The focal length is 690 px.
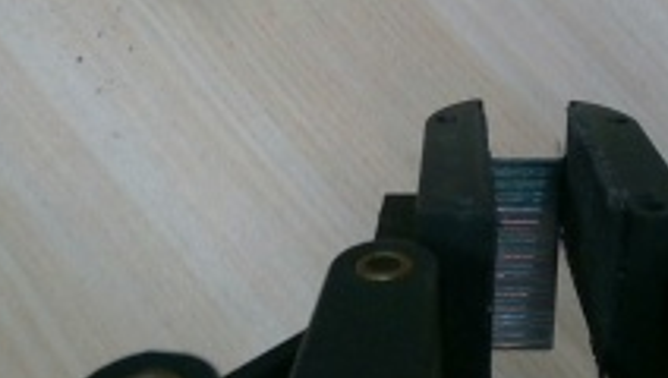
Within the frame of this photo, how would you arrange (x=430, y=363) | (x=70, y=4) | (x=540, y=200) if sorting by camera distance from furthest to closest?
(x=70, y=4)
(x=540, y=200)
(x=430, y=363)

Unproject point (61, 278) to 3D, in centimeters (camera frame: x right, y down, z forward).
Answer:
(-6.0, 2.0, 17.2)

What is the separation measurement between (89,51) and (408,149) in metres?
0.08

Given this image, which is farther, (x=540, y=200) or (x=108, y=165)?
(x=108, y=165)

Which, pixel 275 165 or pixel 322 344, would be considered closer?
pixel 322 344

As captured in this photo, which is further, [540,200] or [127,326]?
[127,326]

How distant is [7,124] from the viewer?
178mm

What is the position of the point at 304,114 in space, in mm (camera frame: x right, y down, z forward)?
(-6, -17, 162)

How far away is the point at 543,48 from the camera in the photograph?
150 mm

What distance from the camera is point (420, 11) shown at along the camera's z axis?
15.7 cm

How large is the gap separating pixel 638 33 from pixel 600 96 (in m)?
0.02

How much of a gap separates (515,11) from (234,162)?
74 millimetres

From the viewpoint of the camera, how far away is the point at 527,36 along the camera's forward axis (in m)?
0.15

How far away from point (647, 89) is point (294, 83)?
0.08 metres

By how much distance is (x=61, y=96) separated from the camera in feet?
0.57

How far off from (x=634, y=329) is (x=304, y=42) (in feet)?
0.36

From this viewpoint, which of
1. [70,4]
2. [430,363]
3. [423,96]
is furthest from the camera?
[70,4]

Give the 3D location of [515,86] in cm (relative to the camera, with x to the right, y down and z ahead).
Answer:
(4.1, -2.3, 15.1)

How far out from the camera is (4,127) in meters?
0.18

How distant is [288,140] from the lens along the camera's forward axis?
0.532 ft

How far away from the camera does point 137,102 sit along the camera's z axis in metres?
0.17

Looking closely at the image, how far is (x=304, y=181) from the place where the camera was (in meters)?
0.16

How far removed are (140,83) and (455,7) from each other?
0.251 feet
